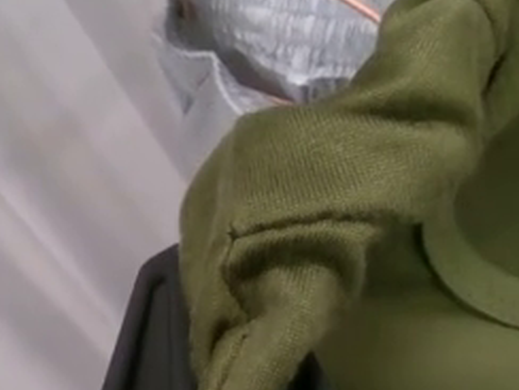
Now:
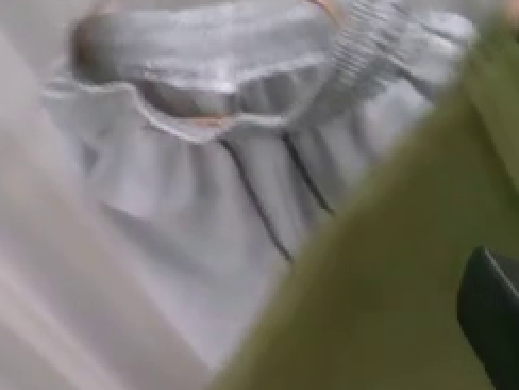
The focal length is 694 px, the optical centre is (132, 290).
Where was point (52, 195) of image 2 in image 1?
[109, 178]
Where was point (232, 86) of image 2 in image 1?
[304, 79]
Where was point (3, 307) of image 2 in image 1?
[53, 287]
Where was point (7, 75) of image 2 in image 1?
[74, 57]
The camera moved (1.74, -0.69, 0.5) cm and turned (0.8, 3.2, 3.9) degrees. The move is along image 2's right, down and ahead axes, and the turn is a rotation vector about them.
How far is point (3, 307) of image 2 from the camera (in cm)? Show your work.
In image 1: (53, 287)
Lens distortion: small
With the camera's turn undone = (53, 287) rotated by (-0.8, -3.2, -3.9) degrees = (14, 303)
Parallax in x = 14 - 3 = 11 px
Pixels from centre = 14 - 132 = -118 px
Depth = (focal length * move right - pixels from centre * move ahead) / parallax = (694 * 1.74 - (-118) * 0.5) / 11 = (1207.56 - (-59)) / 11 = 1266.56 / 11 = 115.1 cm
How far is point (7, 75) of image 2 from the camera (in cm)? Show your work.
In image 1: (74, 57)
Lens distortion: small
With the camera's turn undone = (74, 57) rotated by (-0.8, -3.2, -3.9) degrees = (20, 72)
Parallax in x = 20 - 7 = 13 px
Pixels from centre = 20 - 132 = -112 px
Depth = (focal length * move right - pixels from centre * move ahead) / parallax = (694 * 1.74 - (-112) * 0.5) / 13 = (1207.56 - (-56)) / 13 = 1263.56 / 13 = 97.2 cm
